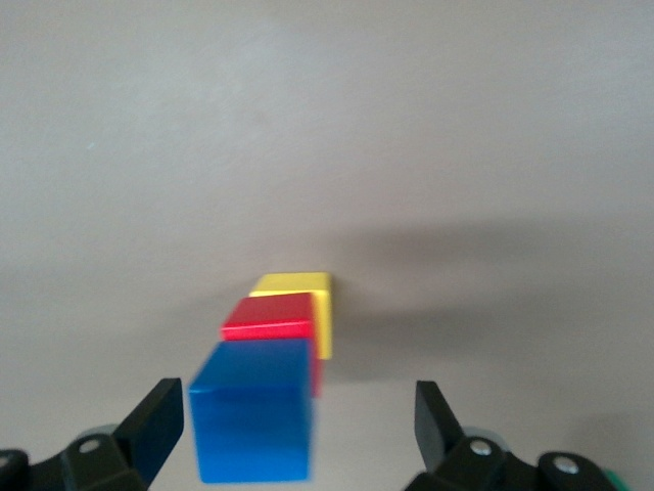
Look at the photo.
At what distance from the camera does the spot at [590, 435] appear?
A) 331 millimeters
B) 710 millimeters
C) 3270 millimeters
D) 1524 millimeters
A
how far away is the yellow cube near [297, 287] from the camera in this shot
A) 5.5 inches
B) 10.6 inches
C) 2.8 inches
B
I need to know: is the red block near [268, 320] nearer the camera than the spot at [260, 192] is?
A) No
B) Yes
B
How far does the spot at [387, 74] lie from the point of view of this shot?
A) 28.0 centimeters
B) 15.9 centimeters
A
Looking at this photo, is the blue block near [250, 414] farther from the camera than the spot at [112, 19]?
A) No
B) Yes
A
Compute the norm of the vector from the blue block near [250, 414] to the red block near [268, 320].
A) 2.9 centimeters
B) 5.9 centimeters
B
